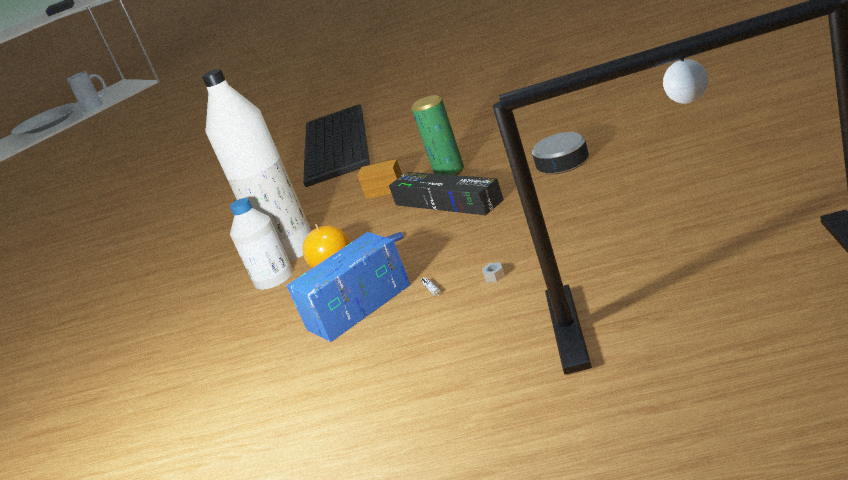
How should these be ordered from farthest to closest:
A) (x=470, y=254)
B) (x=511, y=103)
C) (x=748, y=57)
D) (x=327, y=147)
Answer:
(x=327, y=147) > (x=748, y=57) > (x=470, y=254) > (x=511, y=103)

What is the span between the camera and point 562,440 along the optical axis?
0.855 m

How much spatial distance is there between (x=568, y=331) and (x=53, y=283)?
108.1cm

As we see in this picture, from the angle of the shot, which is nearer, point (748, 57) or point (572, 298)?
point (572, 298)

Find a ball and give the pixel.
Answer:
[685, 81]

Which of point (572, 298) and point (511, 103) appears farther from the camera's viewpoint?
point (572, 298)

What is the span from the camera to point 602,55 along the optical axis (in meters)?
1.789

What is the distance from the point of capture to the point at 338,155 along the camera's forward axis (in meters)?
1.718

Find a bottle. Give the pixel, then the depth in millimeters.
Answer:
(253, 161), 1331 millimeters

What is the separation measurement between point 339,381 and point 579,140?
56.2cm

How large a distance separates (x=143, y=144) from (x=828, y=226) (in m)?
1.793

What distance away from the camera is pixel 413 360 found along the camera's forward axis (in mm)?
1054

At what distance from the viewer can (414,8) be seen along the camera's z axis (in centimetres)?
271.1

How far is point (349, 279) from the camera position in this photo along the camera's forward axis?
115.0 centimetres

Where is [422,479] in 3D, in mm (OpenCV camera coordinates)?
(-1, 235, 870)

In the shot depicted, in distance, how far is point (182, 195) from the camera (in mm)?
1859

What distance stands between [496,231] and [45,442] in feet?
2.199

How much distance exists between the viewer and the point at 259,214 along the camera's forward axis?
1.322 m

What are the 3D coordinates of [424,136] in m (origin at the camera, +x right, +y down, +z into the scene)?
(0.001, -0.171, 1.463)
